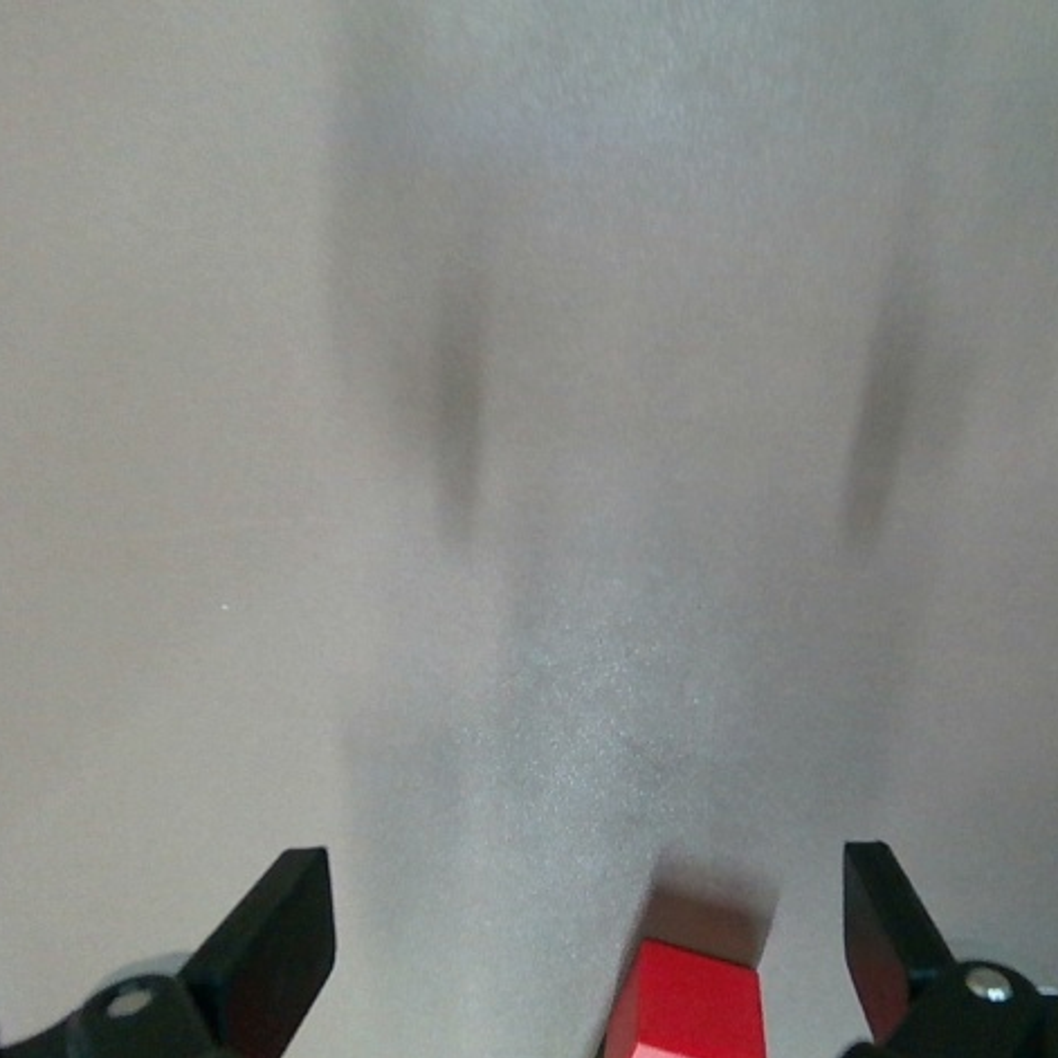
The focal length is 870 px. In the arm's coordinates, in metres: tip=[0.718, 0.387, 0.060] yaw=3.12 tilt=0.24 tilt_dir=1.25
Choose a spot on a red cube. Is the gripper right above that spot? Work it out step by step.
Red cube: pixel (688, 1020)
Spot straight below the gripper: (617, 695)
Gap right in the picture ~ 0.019 m
Gap up in the picture ~ -0.082 m
Picture right, in the arm's axes = (cos(yaw), sin(yaw)) = (cos(3.12), sin(3.12)) = (-1.000, 0.022)
Picture up, in the arm's axes = (-sin(yaw), cos(yaw)) = (-0.022, -1.000)
Move = gap right * picture right + gap up * picture up = 0.019 * (-1.000, 0.022) + (-0.082) * (-0.022, -1.000) = (-0.017, 0.082) m
New position = tip + move = (0.718, 0.387) + (-0.017, 0.082) = (0.701, 0.469) m
Distance to move = sqrt((-0.017)**2 + 0.082**2) = 0.084 m
Lined up (within 0.02 m)? 0.084 >= 0.02, so no
